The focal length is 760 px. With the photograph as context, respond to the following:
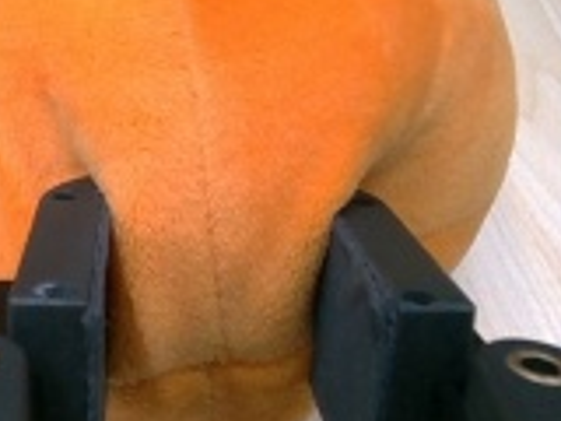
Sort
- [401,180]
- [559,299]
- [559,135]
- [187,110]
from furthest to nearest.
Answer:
1. [559,135]
2. [559,299]
3. [401,180]
4. [187,110]

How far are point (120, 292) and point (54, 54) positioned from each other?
3.4 centimetres

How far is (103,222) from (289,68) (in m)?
0.03

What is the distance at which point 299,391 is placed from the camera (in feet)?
0.33

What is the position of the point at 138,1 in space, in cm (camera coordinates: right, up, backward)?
(-1.9, 2.7, -9.7)

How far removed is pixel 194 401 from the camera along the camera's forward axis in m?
0.10

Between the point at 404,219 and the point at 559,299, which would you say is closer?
the point at 404,219

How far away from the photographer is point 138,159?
0.08 m

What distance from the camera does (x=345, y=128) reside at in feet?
0.29

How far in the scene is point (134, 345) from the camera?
9.0 cm

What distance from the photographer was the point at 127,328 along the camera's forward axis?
0.292 feet

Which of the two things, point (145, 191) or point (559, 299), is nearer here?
point (145, 191)

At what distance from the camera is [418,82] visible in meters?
0.10

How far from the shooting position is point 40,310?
6.8cm

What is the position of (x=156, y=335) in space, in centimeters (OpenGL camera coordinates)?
(-1.5, -1.5, -9.0)

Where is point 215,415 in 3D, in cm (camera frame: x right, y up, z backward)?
(-0.9, -2.6, -9.9)

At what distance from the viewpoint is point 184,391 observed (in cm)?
9.6

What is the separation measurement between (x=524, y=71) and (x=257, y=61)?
199 mm

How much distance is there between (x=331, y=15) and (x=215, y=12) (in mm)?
14

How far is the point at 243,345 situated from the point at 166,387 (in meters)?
0.01

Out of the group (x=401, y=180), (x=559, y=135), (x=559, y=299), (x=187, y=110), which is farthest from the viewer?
(x=559, y=135)

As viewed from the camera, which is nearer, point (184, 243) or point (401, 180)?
point (184, 243)

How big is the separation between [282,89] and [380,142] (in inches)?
0.59
